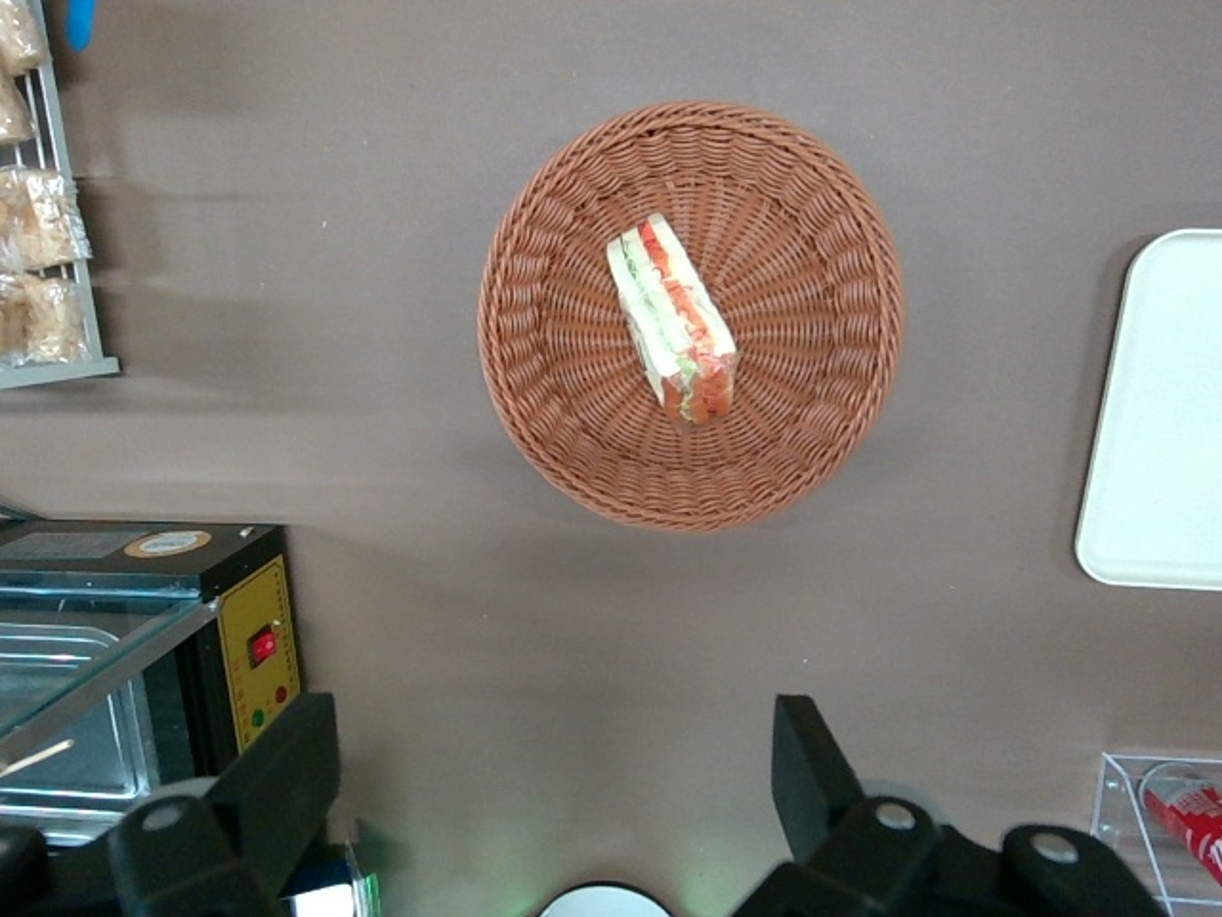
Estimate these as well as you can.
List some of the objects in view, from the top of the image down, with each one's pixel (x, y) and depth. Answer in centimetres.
- gray metal rack: [48, 148]; 57.1 cm
- round wicker basket: [802, 268]; 53.6 cm
- packaged bread: [12, 289]; 56.0 cm
- wrapped sandwich: [41, 316]; 56.9 cm
- packaged bread: [54, 321]; 57.1 cm
- packaged bread: [686, 350]; 44.3 cm
- white tray: [1152, 505]; 56.4 cm
- black and yellow oven: [136, 660]; 45.4 cm
- clear plastic bin: [1119, 818]; 63.2 cm

